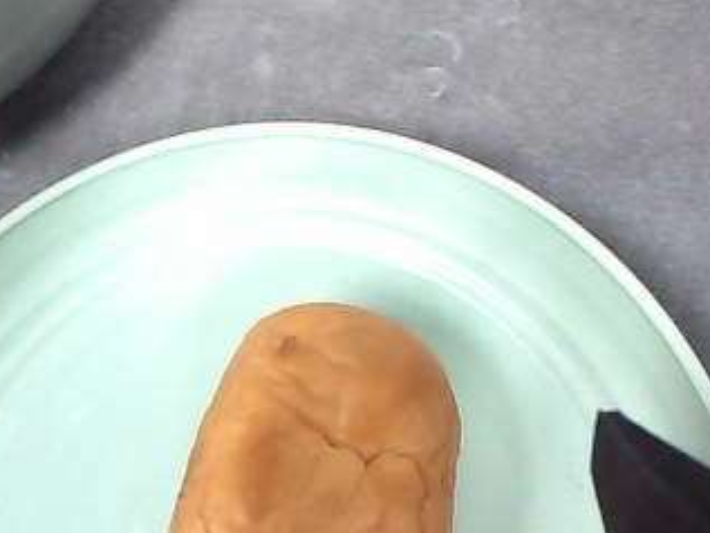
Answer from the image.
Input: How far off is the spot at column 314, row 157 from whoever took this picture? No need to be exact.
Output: 0.25 metres
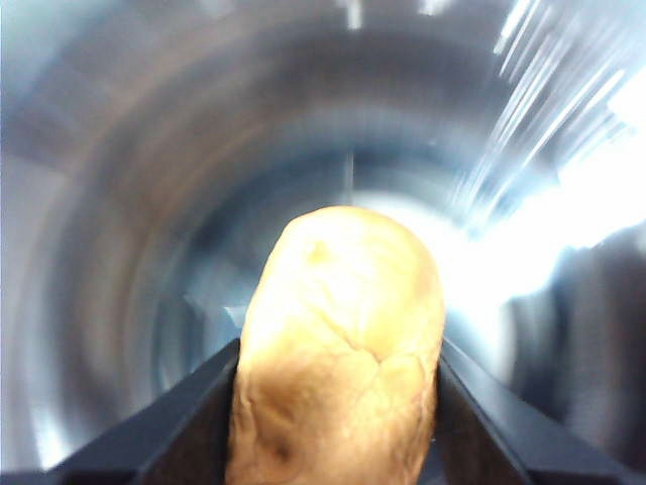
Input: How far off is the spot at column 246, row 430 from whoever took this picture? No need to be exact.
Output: 0.09 metres
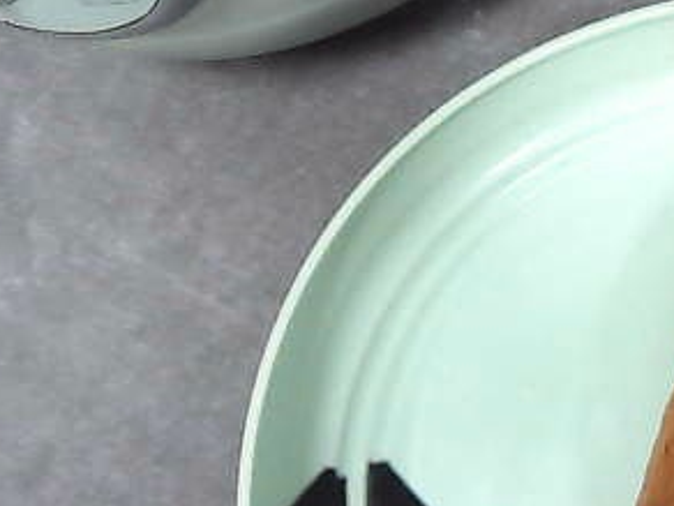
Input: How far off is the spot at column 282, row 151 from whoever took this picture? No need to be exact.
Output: 0.29 metres
